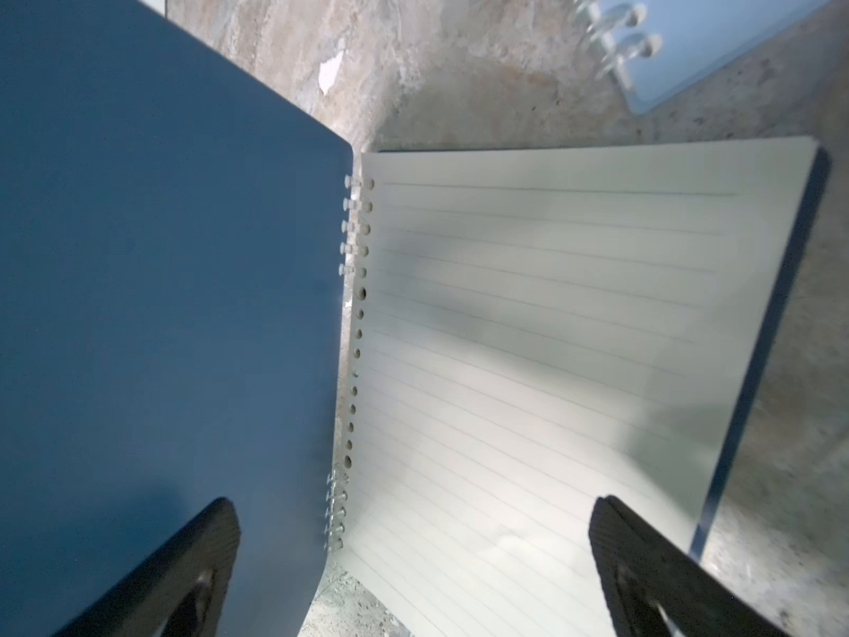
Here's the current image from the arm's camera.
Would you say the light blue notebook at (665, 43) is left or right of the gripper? Measured against the claw, the light blue notebook at (665, 43) lies right.
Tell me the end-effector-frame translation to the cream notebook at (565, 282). Using the gripper's own axes, the move from the fingertips to the cream notebook at (565, 282) is 5.4 centimetres to the right, 4.3 centimetres up and 5.2 centimetres forward.
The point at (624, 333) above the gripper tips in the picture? Yes.
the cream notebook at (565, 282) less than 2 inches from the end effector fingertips no
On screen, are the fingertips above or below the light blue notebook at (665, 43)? The fingertips appear below the light blue notebook at (665, 43) in the image.
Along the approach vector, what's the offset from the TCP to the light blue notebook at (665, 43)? Looking down the gripper's axis, the fingertips are behind the light blue notebook at (665, 43) by 6.1 centimetres.
